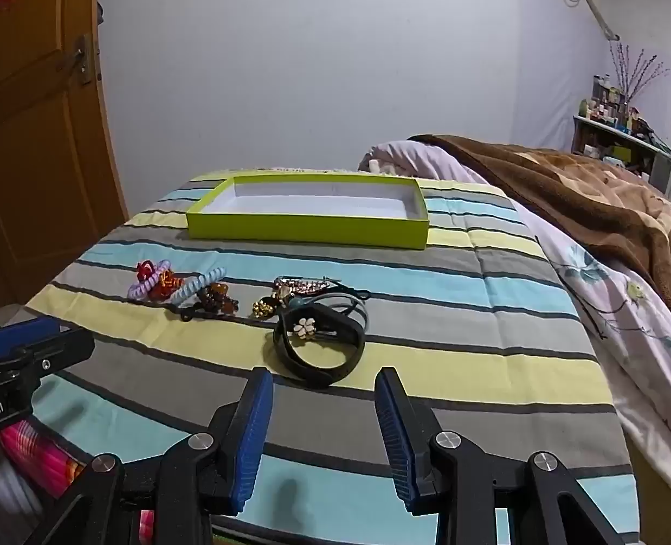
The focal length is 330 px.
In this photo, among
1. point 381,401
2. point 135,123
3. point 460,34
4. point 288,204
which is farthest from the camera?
point 460,34

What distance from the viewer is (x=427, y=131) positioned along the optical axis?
156.2cm

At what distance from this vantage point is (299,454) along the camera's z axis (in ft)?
0.530

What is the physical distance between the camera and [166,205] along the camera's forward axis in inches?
19.43

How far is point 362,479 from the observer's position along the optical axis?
0.488 ft

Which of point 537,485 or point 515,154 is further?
point 515,154

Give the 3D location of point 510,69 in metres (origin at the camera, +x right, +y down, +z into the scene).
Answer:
(1.016, -1.185, 1.472)

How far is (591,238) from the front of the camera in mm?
517

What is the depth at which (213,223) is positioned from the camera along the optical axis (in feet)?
1.205

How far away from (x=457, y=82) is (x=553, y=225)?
4.175 ft

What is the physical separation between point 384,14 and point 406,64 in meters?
0.274

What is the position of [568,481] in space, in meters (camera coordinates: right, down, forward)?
(0.058, 0.049, 0.054)

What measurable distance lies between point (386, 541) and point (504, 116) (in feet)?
6.834

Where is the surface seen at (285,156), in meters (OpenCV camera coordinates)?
(-0.223, -0.526, 1.441)

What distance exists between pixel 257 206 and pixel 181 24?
1.191 metres

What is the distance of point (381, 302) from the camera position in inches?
10.97

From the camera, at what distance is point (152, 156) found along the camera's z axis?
1253 millimetres

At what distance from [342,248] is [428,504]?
0.305 m

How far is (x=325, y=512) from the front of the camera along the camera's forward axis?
0.132 meters

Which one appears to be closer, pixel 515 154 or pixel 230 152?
pixel 515 154

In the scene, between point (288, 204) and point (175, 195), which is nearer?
point (288, 204)

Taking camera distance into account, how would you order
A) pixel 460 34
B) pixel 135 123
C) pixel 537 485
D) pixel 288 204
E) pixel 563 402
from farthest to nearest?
pixel 460 34 > pixel 135 123 > pixel 288 204 > pixel 563 402 > pixel 537 485

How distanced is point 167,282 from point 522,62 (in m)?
2.146
